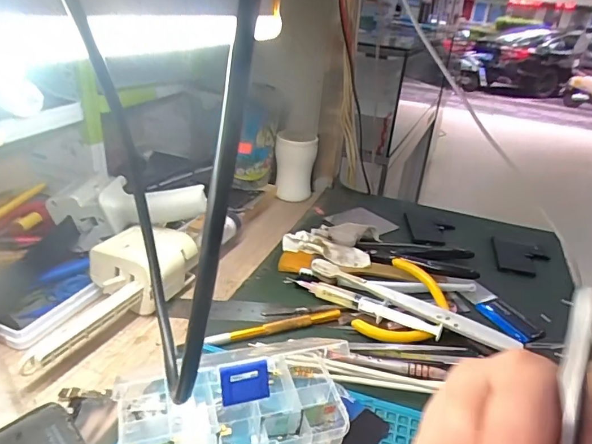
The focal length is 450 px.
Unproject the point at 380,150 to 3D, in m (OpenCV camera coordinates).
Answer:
(0.234, -0.198, 1.249)

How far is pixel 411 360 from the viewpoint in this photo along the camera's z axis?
33.6 centimetres

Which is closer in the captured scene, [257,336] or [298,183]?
[257,336]

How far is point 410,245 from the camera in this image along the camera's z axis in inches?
19.53

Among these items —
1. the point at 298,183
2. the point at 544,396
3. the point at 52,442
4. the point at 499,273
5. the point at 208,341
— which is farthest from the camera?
the point at 298,183

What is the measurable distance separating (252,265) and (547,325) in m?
0.27

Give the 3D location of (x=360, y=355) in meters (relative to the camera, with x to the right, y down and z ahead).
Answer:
(0.048, 0.100, 0.334)

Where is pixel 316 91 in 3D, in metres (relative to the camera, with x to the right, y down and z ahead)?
(0.028, -0.177, 0.610)

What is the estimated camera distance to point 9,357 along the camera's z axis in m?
0.32

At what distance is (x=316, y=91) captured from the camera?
2.002 feet

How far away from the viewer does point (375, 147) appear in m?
1.23

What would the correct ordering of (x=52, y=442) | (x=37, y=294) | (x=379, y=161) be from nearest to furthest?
(x=52, y=442) → (x=37, y=294) → (x=379, y=161)

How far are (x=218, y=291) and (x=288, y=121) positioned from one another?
27.7 centimetres

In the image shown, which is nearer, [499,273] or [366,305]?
[366,305]

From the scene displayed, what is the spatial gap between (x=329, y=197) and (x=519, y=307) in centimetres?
28.2

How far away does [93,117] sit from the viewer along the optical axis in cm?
45.7

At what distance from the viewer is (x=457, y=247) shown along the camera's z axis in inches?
19.69

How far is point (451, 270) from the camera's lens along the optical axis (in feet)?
1.41

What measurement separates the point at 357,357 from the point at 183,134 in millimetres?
413

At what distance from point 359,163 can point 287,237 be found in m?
0.20

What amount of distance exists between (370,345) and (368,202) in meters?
0.28

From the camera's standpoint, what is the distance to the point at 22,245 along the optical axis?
0.41m

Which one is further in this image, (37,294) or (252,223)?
(252,223)
